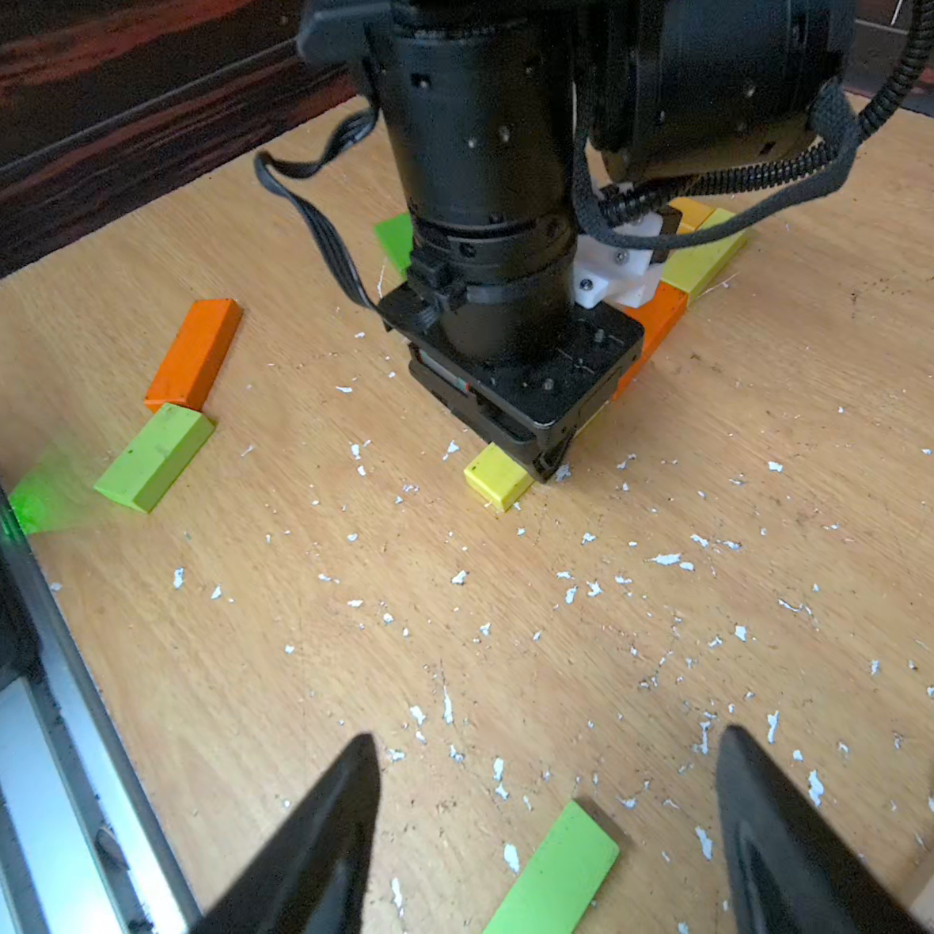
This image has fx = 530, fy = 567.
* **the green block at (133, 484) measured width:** 3.4cm
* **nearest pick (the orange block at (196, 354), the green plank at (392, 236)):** The orange block
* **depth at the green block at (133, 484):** 30.1cm
